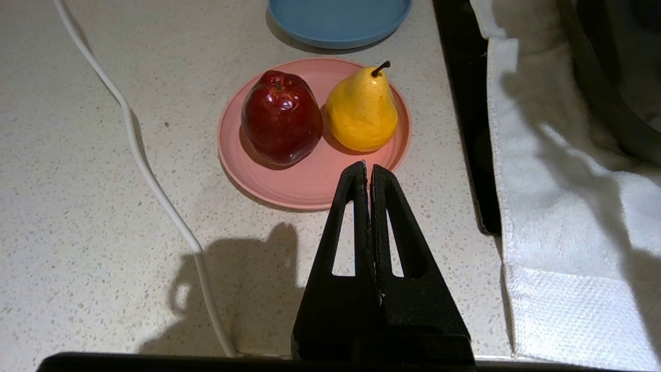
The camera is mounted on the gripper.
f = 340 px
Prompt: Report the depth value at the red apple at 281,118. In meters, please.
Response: 0.280 meters.

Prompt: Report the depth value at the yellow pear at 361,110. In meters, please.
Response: 0.312 meters.

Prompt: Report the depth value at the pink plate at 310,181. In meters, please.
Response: 0.332 meters.

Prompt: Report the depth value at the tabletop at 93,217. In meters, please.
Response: 0.324 meters.

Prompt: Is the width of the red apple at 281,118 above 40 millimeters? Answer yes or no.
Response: Yes.

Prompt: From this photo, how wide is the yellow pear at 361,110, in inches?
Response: It measures about 2.7 inches.

